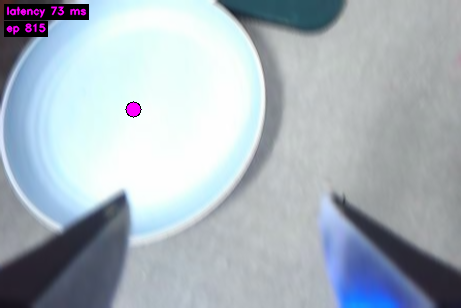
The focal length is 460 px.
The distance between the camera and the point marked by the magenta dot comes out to 358 millimetres.
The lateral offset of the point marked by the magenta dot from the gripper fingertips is 72 millimetres left.
